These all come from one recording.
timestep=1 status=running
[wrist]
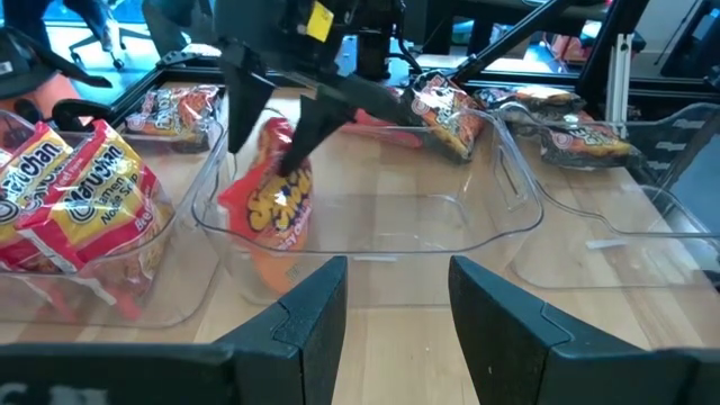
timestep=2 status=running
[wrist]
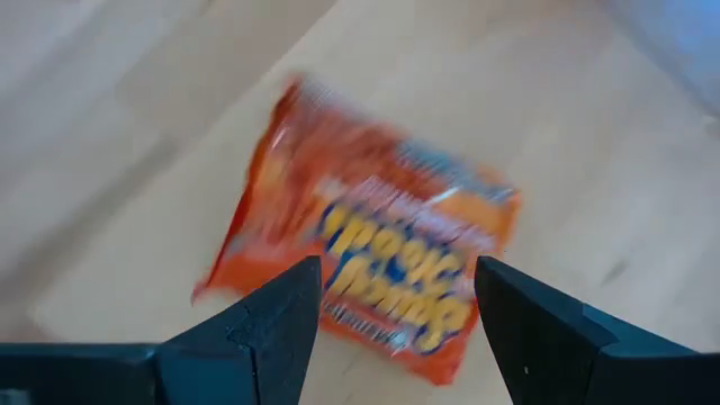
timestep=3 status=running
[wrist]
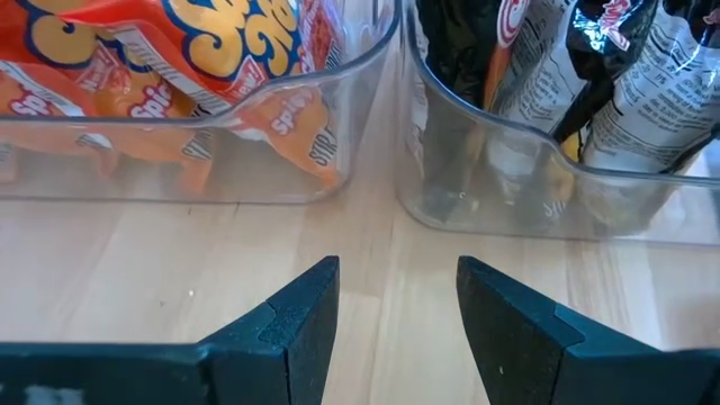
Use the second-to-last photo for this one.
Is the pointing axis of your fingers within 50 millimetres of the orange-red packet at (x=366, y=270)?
Yep
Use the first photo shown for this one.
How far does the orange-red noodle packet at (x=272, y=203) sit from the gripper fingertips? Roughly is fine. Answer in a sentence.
I estimate 206 millimetres.
